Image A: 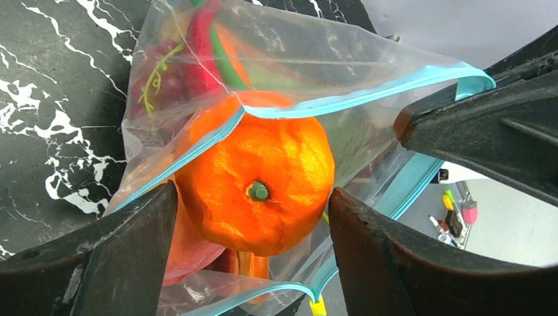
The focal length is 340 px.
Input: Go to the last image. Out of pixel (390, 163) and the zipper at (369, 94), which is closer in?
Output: It looks like the zipper at (369, 94) is nearer.
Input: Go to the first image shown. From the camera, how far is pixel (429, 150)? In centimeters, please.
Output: About 14.5 centimeters.
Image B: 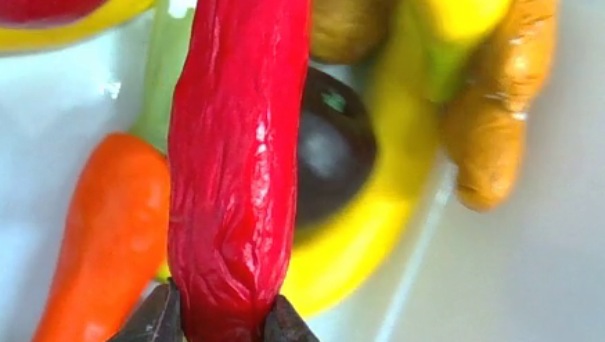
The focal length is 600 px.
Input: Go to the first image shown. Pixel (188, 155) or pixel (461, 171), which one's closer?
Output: Pixel (188, 155) is in front.
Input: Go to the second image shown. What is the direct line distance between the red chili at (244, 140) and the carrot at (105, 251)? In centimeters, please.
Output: It comes to 10.0 centimeters.
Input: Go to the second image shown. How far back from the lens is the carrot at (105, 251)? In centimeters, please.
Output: Estimated at 19.9 centimeters.
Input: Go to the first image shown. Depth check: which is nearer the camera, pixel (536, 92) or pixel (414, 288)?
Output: Pixel (414, 288).
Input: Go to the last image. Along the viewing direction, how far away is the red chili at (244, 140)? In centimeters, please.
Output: 12.4 centimeters, roughly.
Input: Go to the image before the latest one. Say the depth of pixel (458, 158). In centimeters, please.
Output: Its depth is about 14.7 centimeters.
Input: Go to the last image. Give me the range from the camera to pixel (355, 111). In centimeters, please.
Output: It's 21.2 centimeters away.
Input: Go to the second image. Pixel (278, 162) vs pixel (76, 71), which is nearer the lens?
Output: Pixel (278, 162) is in front.
